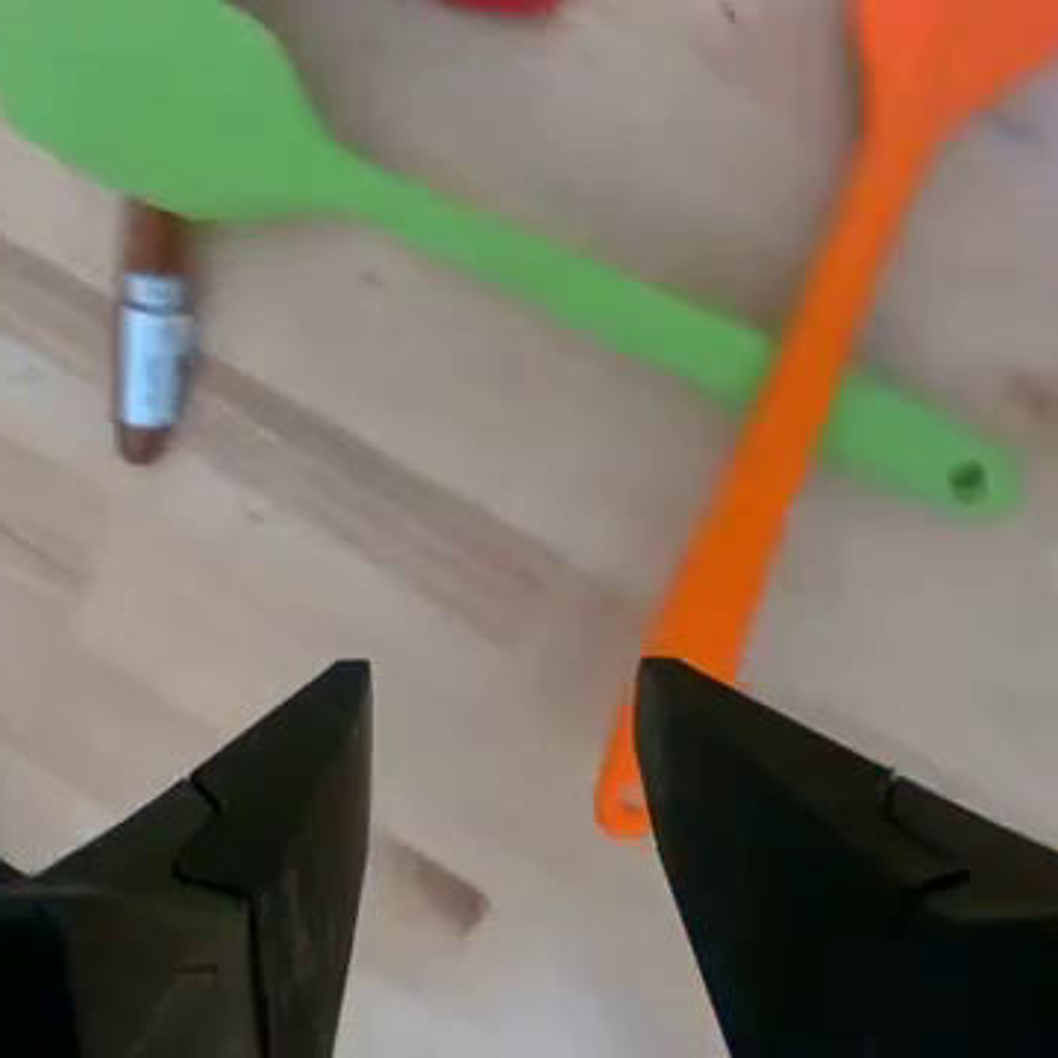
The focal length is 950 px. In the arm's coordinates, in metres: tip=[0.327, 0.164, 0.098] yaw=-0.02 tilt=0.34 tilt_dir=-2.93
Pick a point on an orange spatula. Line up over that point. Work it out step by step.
Orange spatula: pixel (774, 474)
Going straight down, the gripper lands at: (618, 437)
Error right in the picture ≈ 0.029 m
Error up in the picture ≈ 0.003 m
Picture right, in the arm's axes = (cos(yaw), sin(yaw)) = (cos(-0.02), sin(-0.02)) = (1.000, -0.020)
Picture up, in the arm's axes = (-sin(yaw), cos(yaw)) = (0.020, 1.000)
Move = error right × picture right + error up × picture up = 0.029 × (1.000, -0.020) + 0.003 × (0.020, 1.000) = (0.029, 0.002) m
Target = tip + move = (0.327, 0.164) + (0.029, 0.002) = (0.356, 0.166) m
Distance to move = √(0.029² + 0.002²) = 0.029 m
Lined up already (within 0.02 m)? 0.029 ≥ 0.02, so no
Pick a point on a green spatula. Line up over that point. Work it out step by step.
Green spatula: pixel (351, 177)
Going straight down, the gripper lands at: (618, 437)
Error right in the picture ≈ -0.049 m
Error up in the picture ≈ 0.050 m
Picture right, in the arm's axes = (cos(yaw), sin(yaw)) = (cos(-0.02), sin(-0.02)) = (1.000, -0.020)
Picture up, in the arm's axes = (-sin(yaw), cos(yaw)) = (0.020, 1.000)
Move = error right × picture right + error up × picture up = -0.049 × (1.000, -0.020) + 0.050 × (0.020, 1.000) = (-0.048, 0.051) m
Target = tip + move = (0.327, 0.164) + (-0.048, 0.051) = (0.279, 0.215) m
Distance to move = √((-0.048)² + 0.051²) = 0.070 m
Lined up already (within 0.02 m)? 0.070 ≥ 0.02, so no
